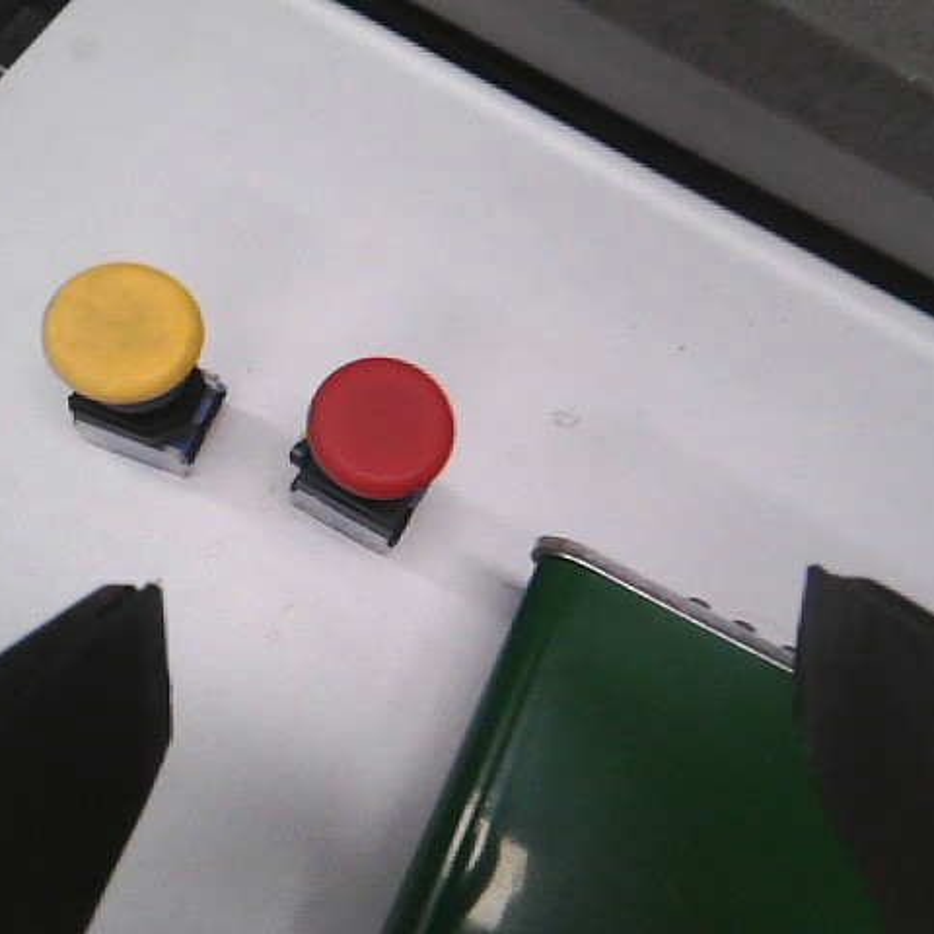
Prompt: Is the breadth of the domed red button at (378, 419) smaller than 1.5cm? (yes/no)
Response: no

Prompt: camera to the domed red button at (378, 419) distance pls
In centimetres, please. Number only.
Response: 24.6

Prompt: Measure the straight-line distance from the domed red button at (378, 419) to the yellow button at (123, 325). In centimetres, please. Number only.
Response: 6.8

